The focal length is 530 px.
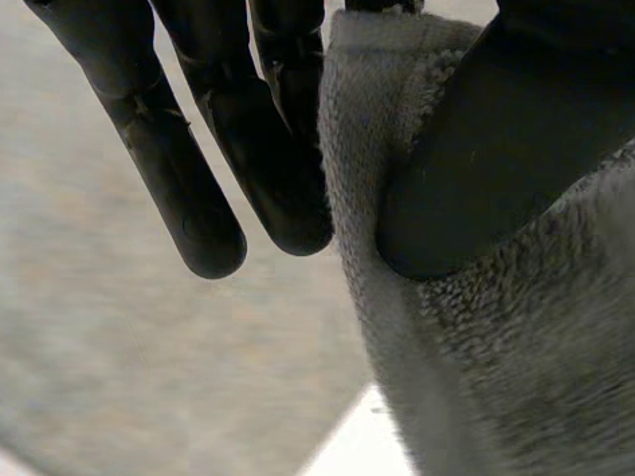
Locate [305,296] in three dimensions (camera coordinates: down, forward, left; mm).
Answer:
(79, 703, 15)

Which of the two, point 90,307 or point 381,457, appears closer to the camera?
point 381,457

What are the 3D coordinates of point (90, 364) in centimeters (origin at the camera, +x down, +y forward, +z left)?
(15.3, 65.3, 27.3)

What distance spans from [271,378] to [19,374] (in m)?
0.295

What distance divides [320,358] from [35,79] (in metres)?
0.485

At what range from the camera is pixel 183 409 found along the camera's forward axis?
670 millimetres

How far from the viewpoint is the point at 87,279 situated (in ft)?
2.152

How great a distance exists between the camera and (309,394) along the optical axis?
0.698 metres

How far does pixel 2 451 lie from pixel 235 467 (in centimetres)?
26.9

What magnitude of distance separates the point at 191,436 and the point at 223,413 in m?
0.048

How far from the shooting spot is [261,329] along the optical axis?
69.1cm

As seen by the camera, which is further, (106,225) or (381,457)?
(106,225)

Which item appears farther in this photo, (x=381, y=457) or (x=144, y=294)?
(x=144, y=294)

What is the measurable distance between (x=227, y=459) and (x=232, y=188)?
0.349 meters

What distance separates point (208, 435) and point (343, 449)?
173mm

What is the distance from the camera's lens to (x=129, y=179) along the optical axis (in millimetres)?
669

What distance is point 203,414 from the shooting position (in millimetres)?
674

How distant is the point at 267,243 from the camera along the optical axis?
0.697 metres

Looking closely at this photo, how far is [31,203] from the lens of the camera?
25.50 inches

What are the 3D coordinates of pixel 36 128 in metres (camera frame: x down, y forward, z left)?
(-0.129, 0.652, 0.328)

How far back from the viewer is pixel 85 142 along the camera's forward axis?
661 mm
